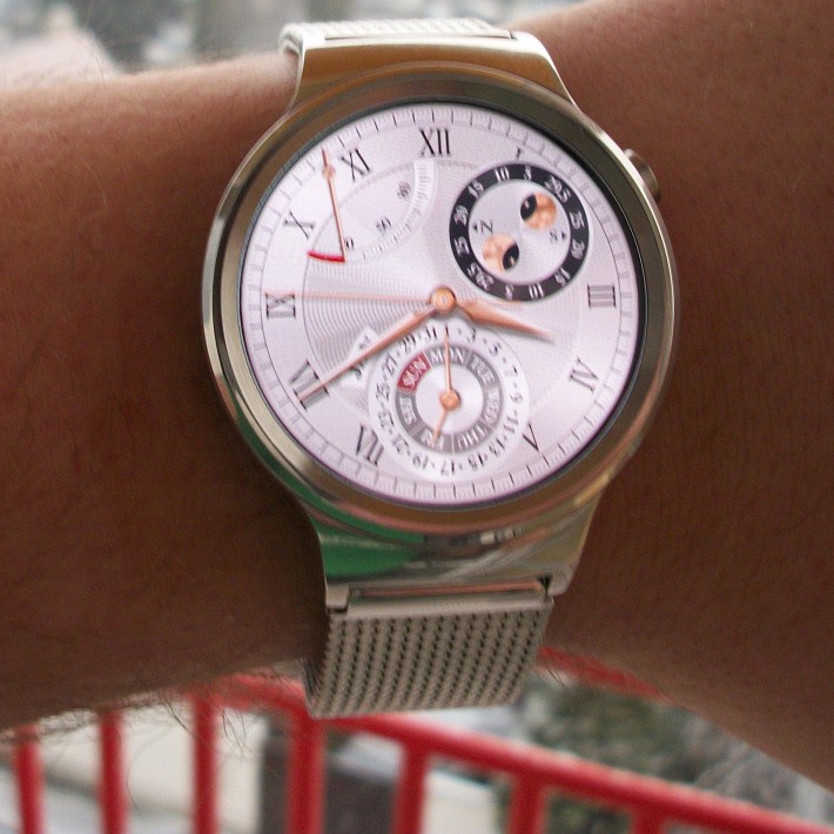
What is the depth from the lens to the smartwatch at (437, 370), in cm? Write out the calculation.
Opposite edges: (437, 22), (437, 709)
Physical span across the line of sight ≈ 7.2 cm
Span in the image = 709 - 22 = 687 px
Focal length ≈ 1420 px
Distance from the camera = focal length × physical span / span in the image = 1420 × 7.2 / 687 = 14.9 cm
